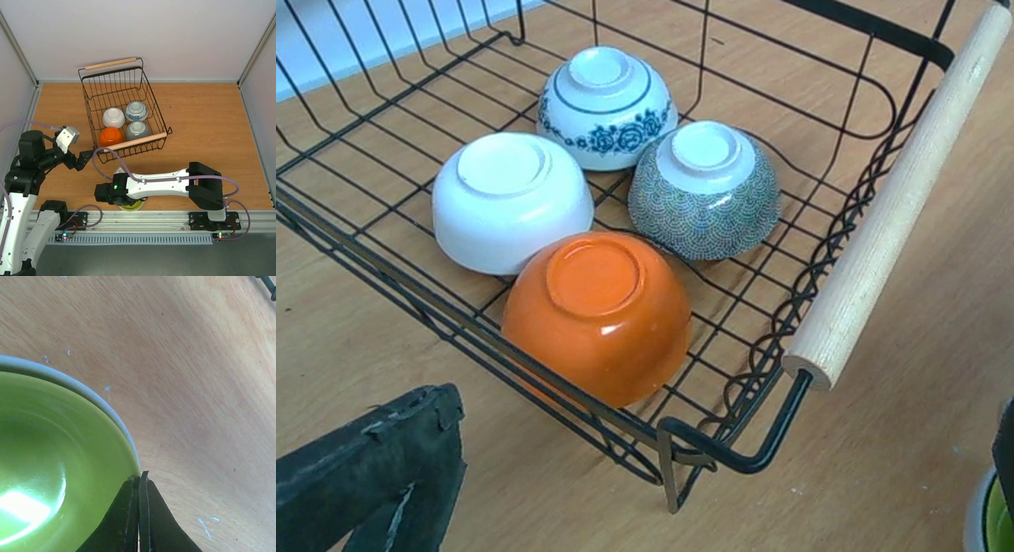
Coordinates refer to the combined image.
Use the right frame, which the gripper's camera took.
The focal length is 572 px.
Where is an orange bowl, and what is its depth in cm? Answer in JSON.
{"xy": [599, 315], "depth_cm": 31.3}
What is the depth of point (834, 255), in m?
0.444
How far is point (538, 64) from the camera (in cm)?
55.9
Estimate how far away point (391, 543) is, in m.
0.079
